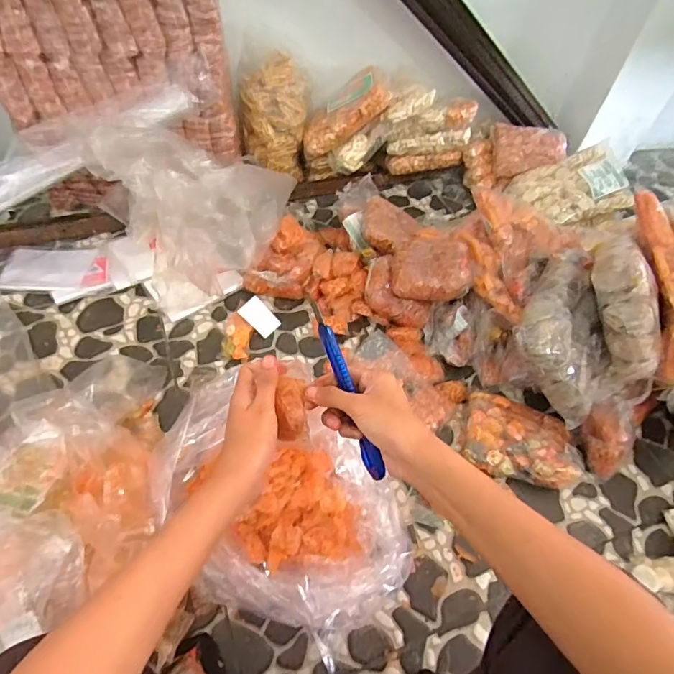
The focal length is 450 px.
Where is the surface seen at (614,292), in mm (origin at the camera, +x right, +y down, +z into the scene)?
(425, -68, 694)

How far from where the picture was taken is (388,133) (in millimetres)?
1106

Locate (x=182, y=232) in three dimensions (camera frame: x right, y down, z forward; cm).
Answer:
(-27.2, -18.4, 79.9)

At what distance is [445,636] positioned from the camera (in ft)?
2.10

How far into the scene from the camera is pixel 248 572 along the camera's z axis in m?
0.55

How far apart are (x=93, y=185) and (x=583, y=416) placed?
1.12 m

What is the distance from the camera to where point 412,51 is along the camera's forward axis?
1095 mm

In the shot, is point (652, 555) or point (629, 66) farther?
point (629, 66)

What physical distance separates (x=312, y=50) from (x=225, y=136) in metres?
0.31

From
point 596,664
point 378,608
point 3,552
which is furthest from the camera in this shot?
point 378,608

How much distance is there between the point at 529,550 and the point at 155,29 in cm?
100.9

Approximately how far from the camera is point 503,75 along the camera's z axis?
3.676 feet

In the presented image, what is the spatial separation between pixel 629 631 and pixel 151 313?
0.89m

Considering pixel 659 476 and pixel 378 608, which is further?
pixel 659 476

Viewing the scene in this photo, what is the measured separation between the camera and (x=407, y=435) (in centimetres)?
34.6

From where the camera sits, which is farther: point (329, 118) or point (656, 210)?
point (329, 118)

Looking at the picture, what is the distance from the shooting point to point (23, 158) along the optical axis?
86.9 cm

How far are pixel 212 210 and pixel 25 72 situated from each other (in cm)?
45.4

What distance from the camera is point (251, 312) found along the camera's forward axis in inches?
36.53

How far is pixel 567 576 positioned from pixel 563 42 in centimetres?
133.8

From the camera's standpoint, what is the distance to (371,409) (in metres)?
0.36

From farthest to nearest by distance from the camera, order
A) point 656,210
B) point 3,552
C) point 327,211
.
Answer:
point 327,211, point 656,210, point 3,552

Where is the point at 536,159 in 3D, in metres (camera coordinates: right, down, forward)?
(0.519, -0.461, 1.178)
